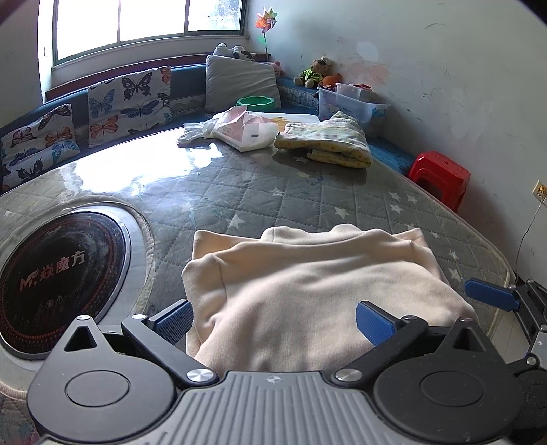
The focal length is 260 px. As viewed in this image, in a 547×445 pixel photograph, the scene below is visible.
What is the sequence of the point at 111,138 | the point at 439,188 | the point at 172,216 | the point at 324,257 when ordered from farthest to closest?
the point at 111,138, the point at 439,188, the point at 172,216, the point at 324,257

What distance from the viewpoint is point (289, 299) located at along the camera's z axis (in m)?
0.197

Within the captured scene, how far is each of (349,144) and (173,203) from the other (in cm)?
31.3

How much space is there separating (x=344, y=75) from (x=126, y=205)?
1830 millimetres

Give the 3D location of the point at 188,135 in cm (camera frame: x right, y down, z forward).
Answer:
(-18.2, -22.1, 48.1)

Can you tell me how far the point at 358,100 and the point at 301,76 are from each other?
0.713 metres

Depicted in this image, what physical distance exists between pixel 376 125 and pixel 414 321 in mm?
1628

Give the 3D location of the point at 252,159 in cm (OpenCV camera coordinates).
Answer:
(-4.0, -14.5, 43.4)

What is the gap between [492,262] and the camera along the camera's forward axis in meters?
0.300

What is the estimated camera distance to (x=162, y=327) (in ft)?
0.331

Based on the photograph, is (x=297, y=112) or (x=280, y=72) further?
(x=280, y=72)

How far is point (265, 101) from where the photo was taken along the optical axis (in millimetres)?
1604

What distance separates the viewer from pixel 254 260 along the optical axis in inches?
9.18

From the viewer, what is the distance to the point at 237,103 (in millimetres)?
1533

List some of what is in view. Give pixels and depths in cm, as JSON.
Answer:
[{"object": "red stool", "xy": [441, 178], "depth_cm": 103.2}, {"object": "grey quilted table cover", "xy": [274, 192], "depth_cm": 36.0}, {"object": "cream sweater", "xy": [308, 284], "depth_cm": 21.5}, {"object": "pink bag", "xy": [246, 128], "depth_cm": 41.9}, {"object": "black round cooktop", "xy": [58, 274], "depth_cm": 21.9}, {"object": "folded yellow blanket", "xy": [328, 144], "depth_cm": 42.8}]

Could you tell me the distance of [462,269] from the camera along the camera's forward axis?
281 millimetres

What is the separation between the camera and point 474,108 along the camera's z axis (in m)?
0.933

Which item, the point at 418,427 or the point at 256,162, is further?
the point at 256,162
